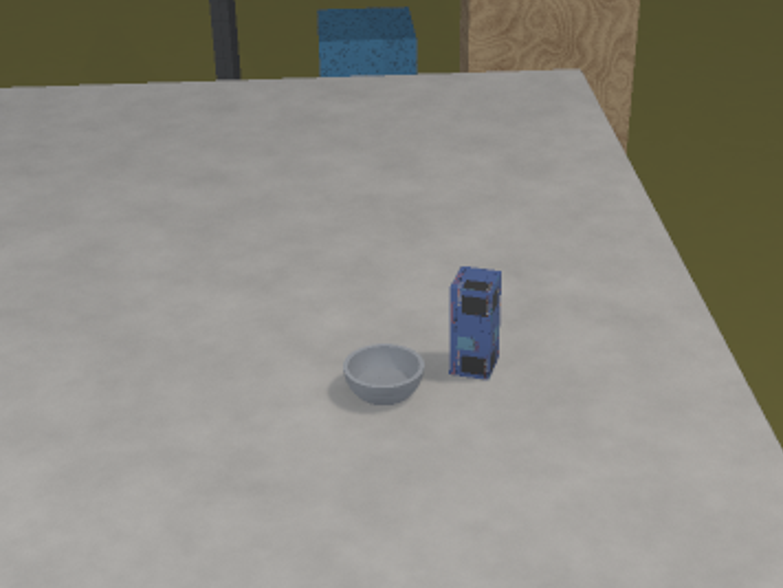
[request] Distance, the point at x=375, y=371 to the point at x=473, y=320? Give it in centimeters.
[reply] 9
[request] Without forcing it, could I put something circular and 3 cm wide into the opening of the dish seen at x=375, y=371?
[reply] Yes
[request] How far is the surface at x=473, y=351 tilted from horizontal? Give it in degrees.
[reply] 90
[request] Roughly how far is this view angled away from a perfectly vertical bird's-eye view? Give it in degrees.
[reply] 60
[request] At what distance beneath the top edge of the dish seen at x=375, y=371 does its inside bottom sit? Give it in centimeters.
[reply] 2
